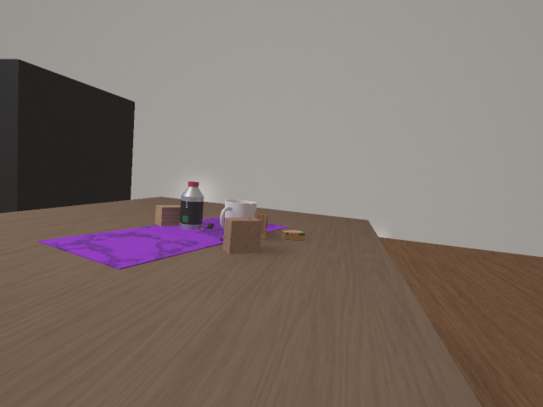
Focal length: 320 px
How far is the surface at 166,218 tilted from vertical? about 0 deg
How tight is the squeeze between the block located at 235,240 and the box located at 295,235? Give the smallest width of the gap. about 153 mm
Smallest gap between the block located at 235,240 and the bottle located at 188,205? about 211 mm
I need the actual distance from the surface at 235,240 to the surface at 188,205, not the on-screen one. about 262 mm
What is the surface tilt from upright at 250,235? about 0 deg
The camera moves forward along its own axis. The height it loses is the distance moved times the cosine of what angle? about 84 deg
